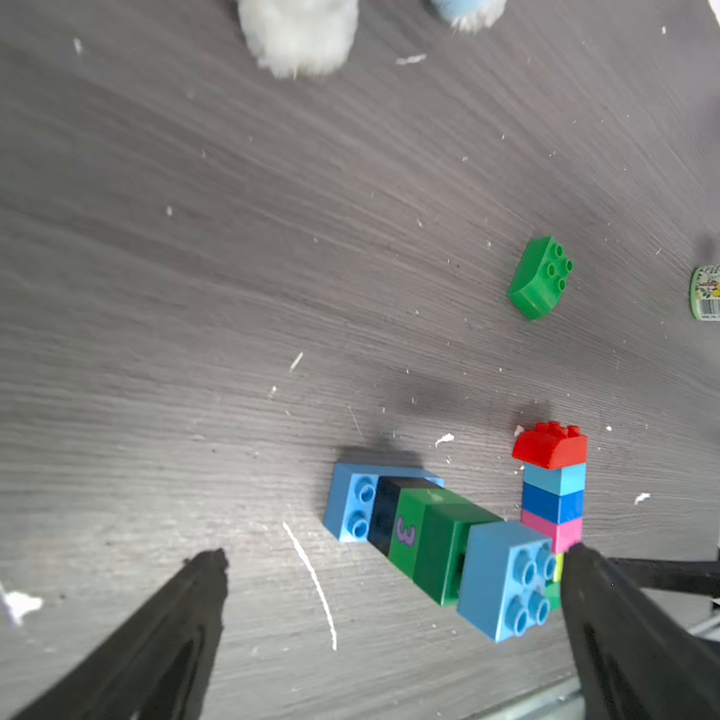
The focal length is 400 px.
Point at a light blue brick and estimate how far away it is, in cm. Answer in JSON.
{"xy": [565, 481], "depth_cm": 28.5}
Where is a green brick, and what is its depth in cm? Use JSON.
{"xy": [449, 521], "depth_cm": 16.7}
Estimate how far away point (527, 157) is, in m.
0.295
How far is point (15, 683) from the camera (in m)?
0.143
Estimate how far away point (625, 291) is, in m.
0.390
